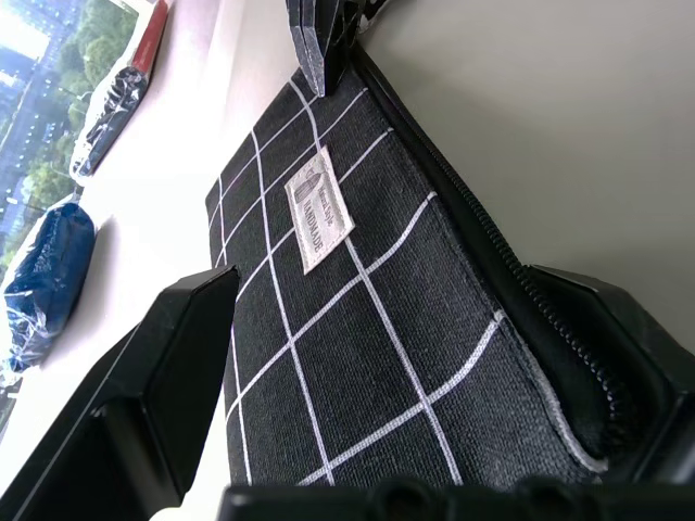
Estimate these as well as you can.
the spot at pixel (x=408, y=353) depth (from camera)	11 cm
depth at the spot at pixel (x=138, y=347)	7 cm
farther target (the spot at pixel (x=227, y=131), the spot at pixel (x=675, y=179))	the spot at pixel (x=227, y=131)
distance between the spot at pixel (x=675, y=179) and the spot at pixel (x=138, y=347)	12 cm
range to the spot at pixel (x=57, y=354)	45 cm
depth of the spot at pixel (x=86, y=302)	42 cm
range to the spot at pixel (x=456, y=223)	11 cm
